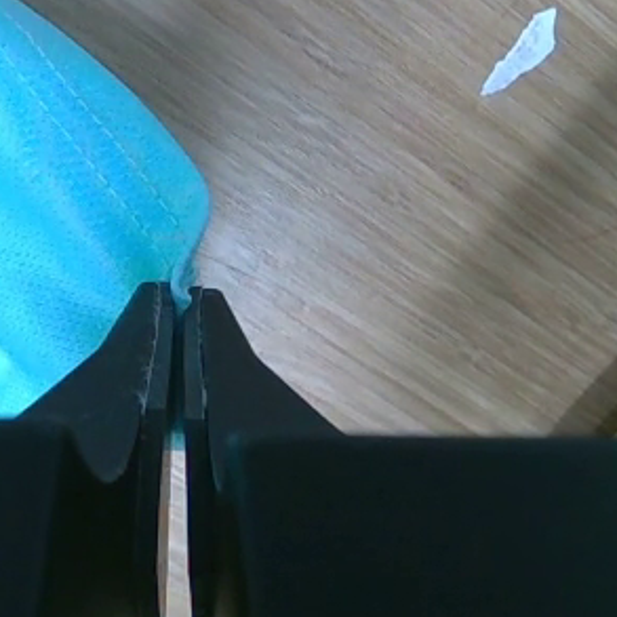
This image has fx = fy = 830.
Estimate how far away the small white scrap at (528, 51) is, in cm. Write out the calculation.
Actual size: about 2.5 cm
Opposite edges: (498, 91), (554, 18)
Size in pixels = sqrt((554 - 498)^2 + (91 - 18)^2) = 92 px
Distance = focal length * actual size / size in pixels = 830 * 2.5 / 92 = 22.6 cm
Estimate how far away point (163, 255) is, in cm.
16.2
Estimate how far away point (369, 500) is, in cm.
3.3
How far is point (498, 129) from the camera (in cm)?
23.2
